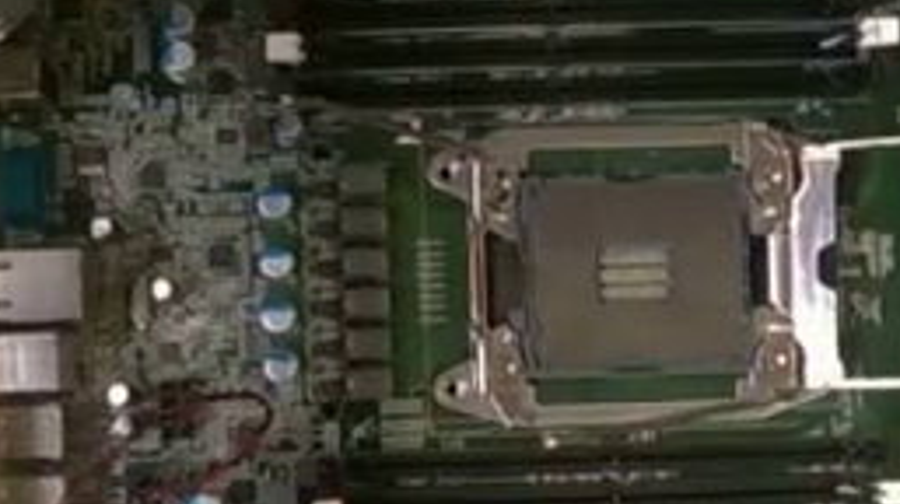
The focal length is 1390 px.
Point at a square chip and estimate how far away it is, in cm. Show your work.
Location: (642, 288)
Opposite edges: (527, 276), (748, 272)
Apparent size = √((748 - 527)² + (276 - 272)²) = 221 px
Actual size ≈ 5.6 cm
Depth = focal length × actual size / apparent size = 1390 × 5.6 / 221 = 35.2 cm
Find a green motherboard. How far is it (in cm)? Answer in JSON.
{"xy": [625, 376], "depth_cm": 35.6}
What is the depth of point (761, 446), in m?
0.35
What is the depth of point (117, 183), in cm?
35.2
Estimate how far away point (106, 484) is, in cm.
35.2
